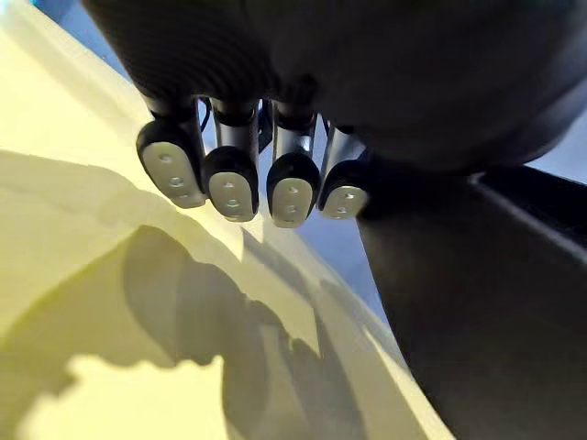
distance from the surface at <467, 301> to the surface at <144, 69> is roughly 85 mm
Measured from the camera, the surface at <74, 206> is 82 mm away.
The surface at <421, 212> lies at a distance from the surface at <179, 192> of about 86 mm.
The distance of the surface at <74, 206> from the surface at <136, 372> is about 53 mm.
